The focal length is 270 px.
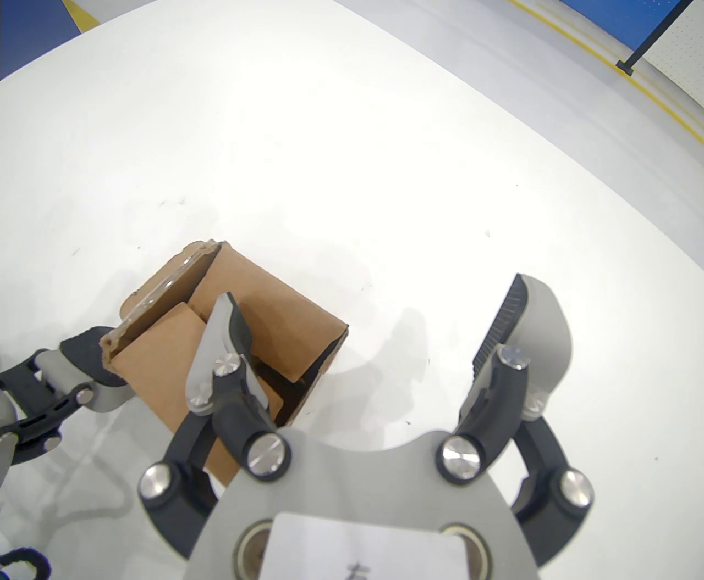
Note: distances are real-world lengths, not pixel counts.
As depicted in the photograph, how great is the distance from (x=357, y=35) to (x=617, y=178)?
1.803 metres

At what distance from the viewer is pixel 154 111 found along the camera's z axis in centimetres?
24.7

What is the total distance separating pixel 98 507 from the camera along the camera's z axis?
142 millimetres

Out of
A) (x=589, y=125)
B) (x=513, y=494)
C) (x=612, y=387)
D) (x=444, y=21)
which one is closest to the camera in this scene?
(x=513, y=494)

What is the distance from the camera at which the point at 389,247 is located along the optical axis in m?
0.241

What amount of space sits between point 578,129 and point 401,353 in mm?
2031

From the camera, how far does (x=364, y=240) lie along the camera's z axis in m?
0.239

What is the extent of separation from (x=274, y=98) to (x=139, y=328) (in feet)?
0.897

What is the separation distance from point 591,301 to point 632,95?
107.25 inches

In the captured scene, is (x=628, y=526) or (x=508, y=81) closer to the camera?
(x=628, y=526)

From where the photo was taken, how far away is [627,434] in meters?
0.219

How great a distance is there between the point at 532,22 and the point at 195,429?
3.133 metres

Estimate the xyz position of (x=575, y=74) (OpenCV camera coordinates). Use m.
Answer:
(1.490, -1.431, 1.743)

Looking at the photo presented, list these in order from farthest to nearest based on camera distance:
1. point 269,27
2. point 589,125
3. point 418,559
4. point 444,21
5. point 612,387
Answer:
point 444,21 → point 589,125 → point 269,27 → point 612,387 → point 418,559

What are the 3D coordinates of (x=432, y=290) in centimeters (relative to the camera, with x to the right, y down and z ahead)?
(6.3, 1.0, 23.3)

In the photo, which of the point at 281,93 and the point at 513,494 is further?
the point at 281,93

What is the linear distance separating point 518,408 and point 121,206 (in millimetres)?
298

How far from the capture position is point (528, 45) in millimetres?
1772

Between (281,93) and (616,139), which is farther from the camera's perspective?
(616,139)

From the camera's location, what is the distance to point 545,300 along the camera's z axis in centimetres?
8.2

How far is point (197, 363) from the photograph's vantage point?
85 mm

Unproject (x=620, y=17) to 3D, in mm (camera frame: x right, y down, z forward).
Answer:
(1943, -1972, 1736)

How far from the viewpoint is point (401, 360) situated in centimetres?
20.8
